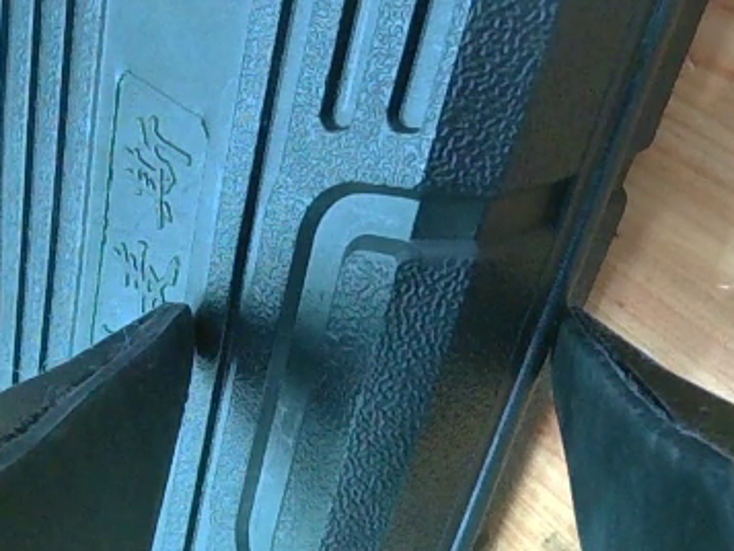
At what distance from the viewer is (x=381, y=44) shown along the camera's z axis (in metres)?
0.105

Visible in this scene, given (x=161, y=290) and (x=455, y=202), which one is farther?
(x=161, y=290)

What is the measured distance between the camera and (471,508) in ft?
0.500

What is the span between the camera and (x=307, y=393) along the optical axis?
0.132 metres

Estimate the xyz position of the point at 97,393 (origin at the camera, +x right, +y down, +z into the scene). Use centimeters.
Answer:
(-3.4, 1.5, 10.5)

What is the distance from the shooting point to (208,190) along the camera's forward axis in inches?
5.47

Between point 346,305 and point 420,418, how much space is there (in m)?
0.021

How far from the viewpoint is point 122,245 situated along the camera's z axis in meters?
0.163

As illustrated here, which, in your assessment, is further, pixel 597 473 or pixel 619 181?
pixel 619 181

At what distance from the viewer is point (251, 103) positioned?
0.124 metres

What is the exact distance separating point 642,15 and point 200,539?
131 millimetres

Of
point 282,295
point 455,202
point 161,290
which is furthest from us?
point 161,290

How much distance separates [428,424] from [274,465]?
0.033 meters

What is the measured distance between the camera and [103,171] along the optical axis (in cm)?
16.2

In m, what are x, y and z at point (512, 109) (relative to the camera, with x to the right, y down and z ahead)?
(0.019, -0.021, 0.102)

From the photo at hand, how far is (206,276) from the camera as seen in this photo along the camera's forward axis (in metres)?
0.145

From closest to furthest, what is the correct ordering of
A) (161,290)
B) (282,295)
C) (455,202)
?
(455,202), (282,295), (161,290)

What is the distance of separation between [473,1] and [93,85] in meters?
0.092

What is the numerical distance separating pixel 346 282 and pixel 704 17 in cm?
8.3

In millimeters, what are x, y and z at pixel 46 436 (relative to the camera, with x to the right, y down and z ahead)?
(-35, 18, 90)

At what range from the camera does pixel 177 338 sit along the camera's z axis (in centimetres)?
14.0

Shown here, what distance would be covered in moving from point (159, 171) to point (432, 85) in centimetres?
6.6

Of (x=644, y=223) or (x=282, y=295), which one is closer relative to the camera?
(x=282, y=295)
